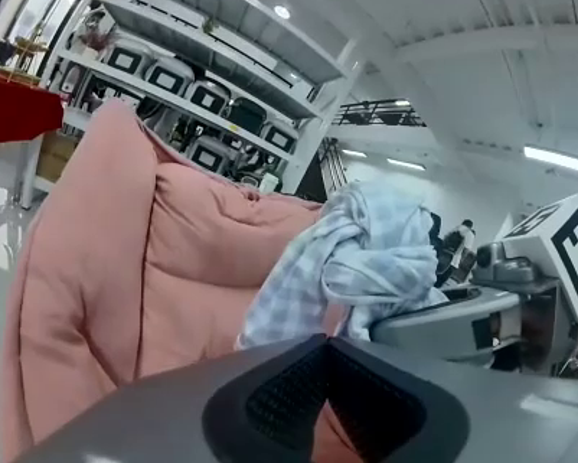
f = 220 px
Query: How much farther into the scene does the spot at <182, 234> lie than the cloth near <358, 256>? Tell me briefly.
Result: That's about 0.221 m.
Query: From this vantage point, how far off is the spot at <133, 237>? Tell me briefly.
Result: Looks like 0.292 m.
